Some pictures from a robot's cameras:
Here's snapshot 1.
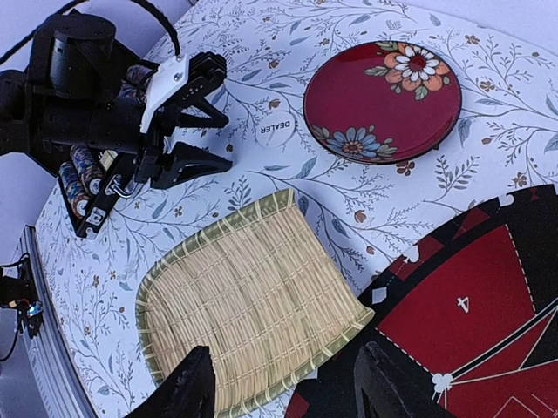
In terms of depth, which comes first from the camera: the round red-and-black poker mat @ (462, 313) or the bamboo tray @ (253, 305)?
The round red-and-black poker mat.
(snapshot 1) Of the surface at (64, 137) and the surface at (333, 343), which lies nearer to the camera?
The surface at (333, 343).
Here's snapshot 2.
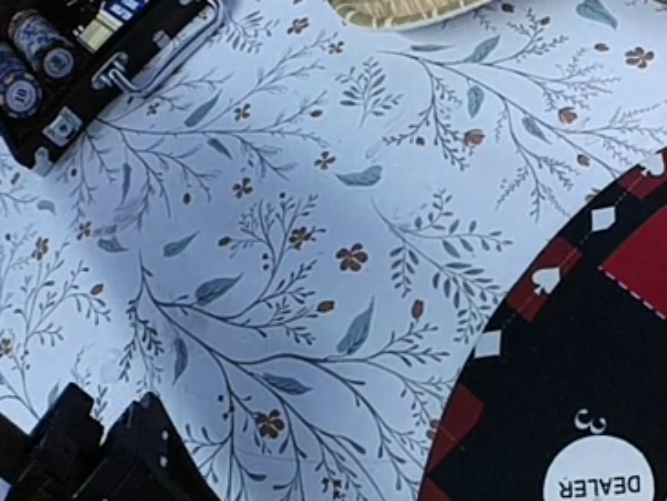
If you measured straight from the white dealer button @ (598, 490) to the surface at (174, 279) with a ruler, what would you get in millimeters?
261mm.
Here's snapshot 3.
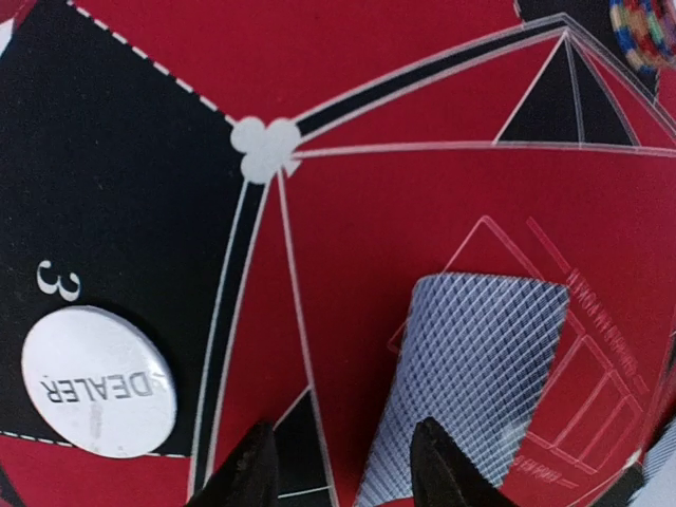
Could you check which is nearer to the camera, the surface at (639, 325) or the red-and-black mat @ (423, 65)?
The red-and-black mat @ (423, 65).
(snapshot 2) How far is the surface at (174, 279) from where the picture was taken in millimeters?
368mm.
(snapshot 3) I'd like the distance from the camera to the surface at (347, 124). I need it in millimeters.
82mm.
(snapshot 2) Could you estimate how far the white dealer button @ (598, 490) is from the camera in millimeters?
226mm.
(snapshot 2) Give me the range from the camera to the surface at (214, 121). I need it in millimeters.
416mm.
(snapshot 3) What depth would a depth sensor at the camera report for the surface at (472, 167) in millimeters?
92mm.
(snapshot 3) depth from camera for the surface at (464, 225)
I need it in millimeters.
94mm.
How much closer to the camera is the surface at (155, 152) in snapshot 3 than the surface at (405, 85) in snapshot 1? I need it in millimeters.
190mm.
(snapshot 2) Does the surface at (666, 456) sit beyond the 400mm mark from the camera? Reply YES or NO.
NO.
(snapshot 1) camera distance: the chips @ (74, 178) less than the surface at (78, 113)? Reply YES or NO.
NO.
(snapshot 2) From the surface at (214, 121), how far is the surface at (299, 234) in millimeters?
123mm.
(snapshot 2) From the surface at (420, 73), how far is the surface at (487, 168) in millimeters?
84mm.
